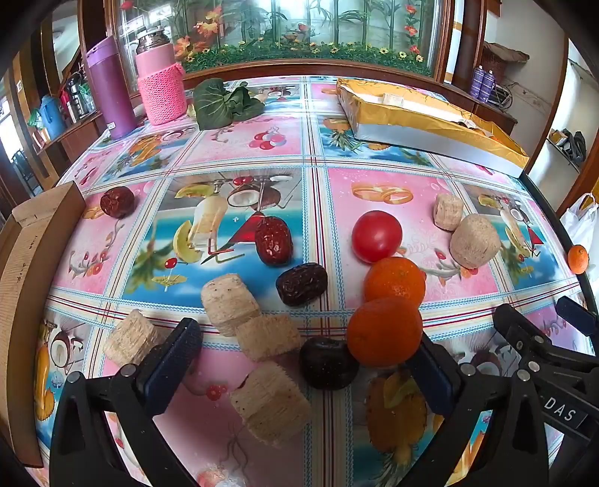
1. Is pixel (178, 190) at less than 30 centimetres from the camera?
Yep
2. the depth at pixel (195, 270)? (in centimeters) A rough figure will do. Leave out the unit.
13
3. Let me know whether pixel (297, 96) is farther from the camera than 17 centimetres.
Yep
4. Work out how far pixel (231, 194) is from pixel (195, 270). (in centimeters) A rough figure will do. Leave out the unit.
7
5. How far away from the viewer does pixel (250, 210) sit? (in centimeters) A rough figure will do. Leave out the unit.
16
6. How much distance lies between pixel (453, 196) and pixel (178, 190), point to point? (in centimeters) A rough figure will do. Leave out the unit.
23
